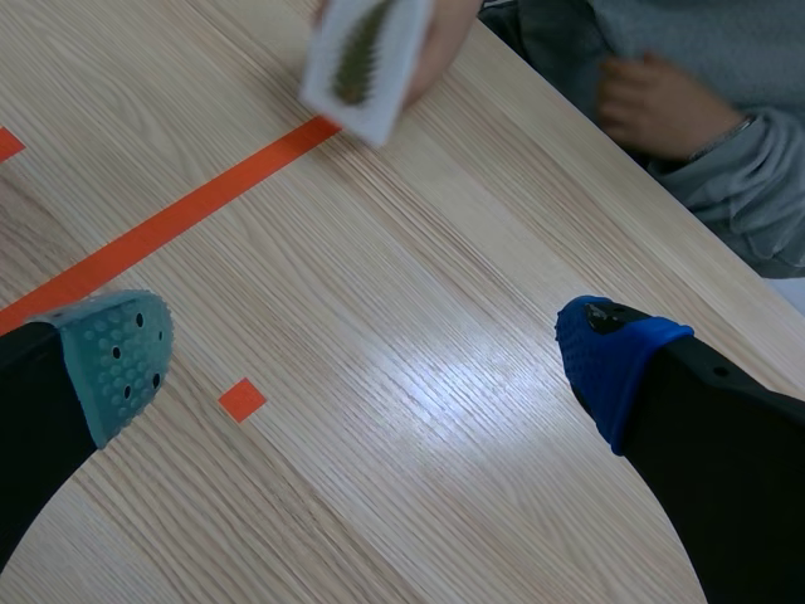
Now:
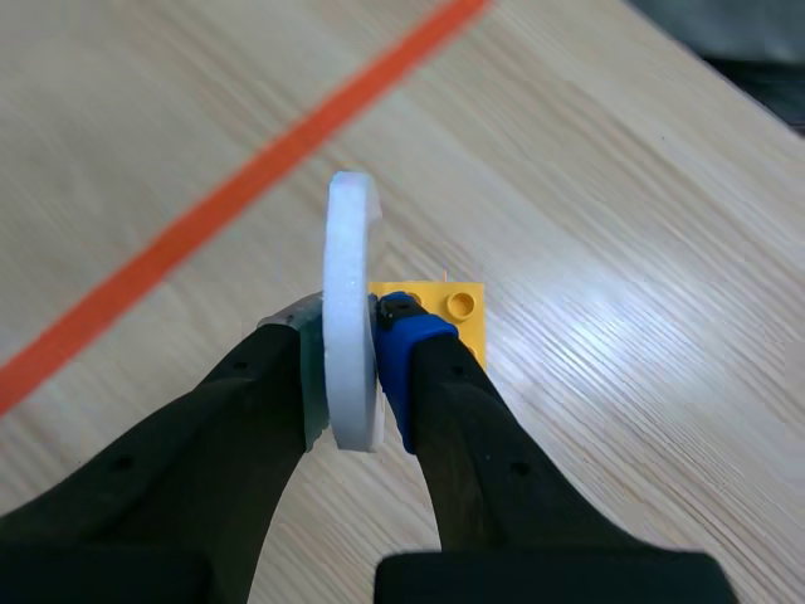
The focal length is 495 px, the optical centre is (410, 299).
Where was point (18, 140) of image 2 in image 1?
[103, 91]
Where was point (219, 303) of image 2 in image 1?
[268, 226]
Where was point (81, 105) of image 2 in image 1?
[155, 74]
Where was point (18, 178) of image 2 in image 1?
[103, 119]
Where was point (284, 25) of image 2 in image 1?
[313, 46]
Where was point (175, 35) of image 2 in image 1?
[230, 38]
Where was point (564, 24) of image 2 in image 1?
[503, 78]
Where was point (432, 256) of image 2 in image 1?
[420, 212]
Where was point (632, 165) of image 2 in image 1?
[548, 171]
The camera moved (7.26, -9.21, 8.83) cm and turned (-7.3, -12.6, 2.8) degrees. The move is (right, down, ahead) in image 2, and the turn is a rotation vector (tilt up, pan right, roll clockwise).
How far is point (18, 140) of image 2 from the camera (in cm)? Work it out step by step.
In image 1: (103, 91)
Lens distortion: too large to triangulate
Depth ≈ 26.9 cm
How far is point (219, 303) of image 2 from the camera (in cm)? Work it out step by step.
In image 1: (268, 226)
Lens distortion: small
With the camera's turn undone = (268, 226) rotated by (7.3, 12.6, -2.8) degrees = (374, 168)
Disparity in x = 374 - 219 = 155 px
Pixels from centre = 374 - 410 = -36 px
Depth = (focal length * move right - pixels from centre * move ahead) / disparity = (495 * 7.26 - (-36) * 8.83) / 155 = (3593.7 - (-317.88)) / 155 = 3911.58 / 155 = 25.2 cm
